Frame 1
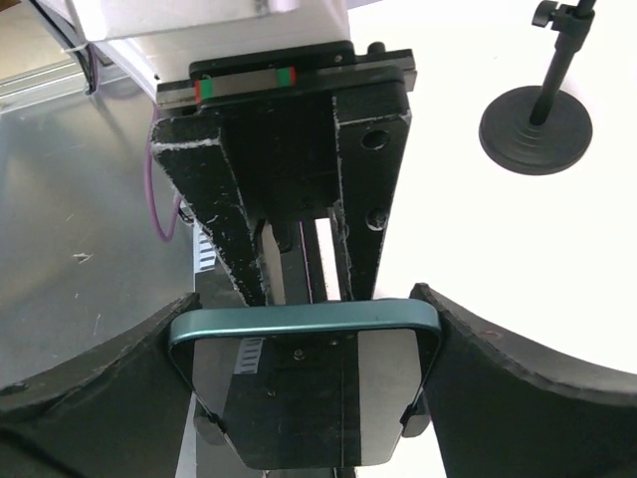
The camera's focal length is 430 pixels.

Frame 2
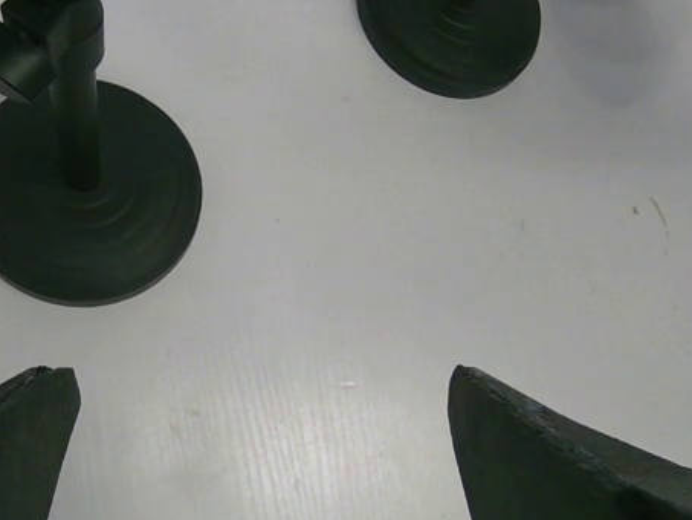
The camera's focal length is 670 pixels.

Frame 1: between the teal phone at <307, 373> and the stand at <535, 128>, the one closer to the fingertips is the teal phone.
